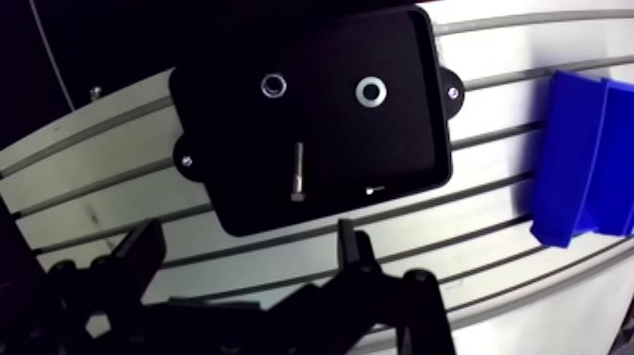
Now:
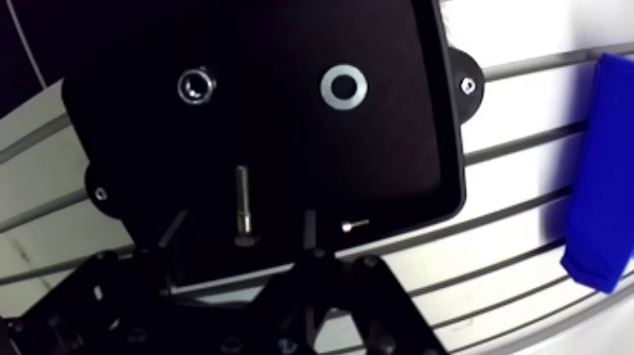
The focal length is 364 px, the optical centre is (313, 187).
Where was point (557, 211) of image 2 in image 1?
[524, 191]
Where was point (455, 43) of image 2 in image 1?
[445, 65]
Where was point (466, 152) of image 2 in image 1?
[452, 140]
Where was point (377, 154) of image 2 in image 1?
[391, 138]
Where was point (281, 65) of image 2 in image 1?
[331, 75]
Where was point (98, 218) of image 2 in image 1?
[175, 184]
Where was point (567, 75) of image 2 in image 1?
[527, 86]
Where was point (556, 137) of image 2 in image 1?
[519, 132]
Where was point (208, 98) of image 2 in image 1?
[282, 94]
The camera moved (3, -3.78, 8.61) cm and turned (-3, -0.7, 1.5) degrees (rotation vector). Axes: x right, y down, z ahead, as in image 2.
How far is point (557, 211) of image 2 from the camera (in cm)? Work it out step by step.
Match in image 1: (524, 191)
Lens distortion: too large to triangulate
Depth by eye ≈ 23.1 cm
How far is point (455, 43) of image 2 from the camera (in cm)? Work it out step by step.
Match in image 1: (445, 65)
Lens distortion: too large to triangulate
Depth by eye ≈ 17.4 cm
